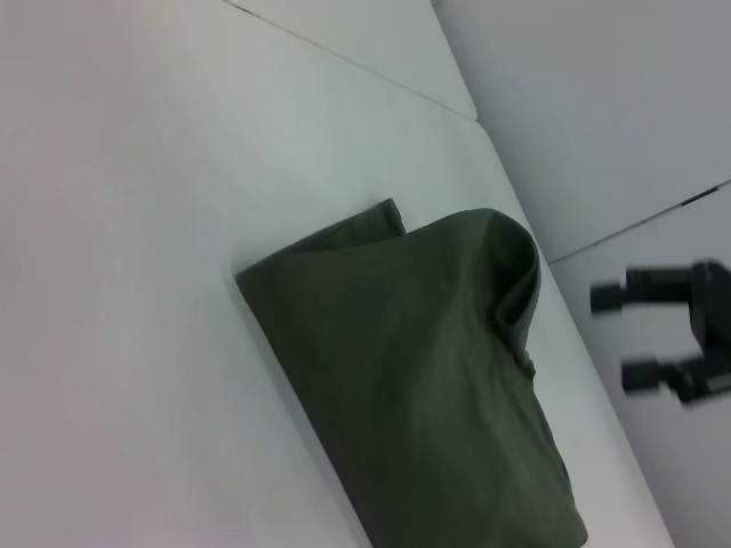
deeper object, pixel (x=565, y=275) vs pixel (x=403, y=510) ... Pixel (x=565, y=275)
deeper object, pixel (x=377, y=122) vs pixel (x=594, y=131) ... Pixel (x=594, y=131)
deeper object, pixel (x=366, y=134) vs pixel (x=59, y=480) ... Pixel (x=366, y=134)
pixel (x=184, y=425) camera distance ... 28.9 cm
